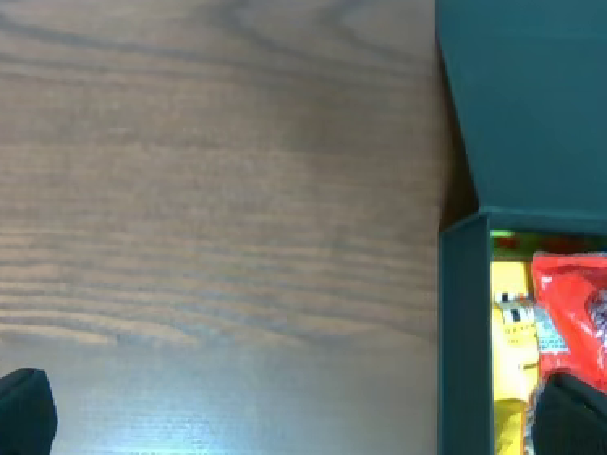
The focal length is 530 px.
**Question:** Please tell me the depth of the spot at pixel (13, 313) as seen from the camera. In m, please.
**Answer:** The depth is 0.364 meters.

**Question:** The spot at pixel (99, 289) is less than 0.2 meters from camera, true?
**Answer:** nope

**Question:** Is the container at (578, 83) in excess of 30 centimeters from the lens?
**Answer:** yep

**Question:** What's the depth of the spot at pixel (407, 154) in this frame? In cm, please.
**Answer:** Somewhere near 40.0 centimeters.

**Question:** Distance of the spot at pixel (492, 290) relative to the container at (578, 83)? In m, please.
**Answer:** It's about 0.175 meters.

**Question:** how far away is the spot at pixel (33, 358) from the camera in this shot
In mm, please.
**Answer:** It's 360 millimeters away.

